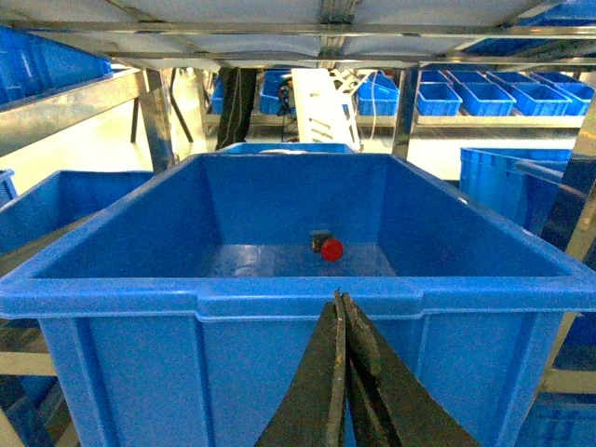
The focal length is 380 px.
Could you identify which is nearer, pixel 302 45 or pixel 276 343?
pixel 276 343

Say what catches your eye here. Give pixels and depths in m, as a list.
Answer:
- red button (331,248): 0.618 m

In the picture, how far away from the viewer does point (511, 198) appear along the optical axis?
78.4 cm

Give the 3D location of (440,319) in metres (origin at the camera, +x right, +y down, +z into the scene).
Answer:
(0.078, 0.051, 0.220)

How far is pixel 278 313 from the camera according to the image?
19.8 centimetres

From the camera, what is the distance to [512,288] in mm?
207

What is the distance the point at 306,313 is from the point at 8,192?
54.42 inches

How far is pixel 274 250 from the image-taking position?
67.9cm

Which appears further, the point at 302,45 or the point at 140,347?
the point at 302,45

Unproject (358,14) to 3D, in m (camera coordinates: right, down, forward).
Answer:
(0.059, -0.249, 0.425)

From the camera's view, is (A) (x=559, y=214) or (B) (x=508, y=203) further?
(B) (x=508, y=203)

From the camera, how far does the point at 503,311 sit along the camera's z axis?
0.21 metres

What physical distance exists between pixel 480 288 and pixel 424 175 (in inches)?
12.11

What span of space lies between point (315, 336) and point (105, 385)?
206mm

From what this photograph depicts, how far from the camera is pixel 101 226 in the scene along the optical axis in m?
0.29

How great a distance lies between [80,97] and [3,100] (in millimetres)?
126

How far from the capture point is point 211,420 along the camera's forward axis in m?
0.24

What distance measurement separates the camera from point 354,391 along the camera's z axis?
88 millimetres
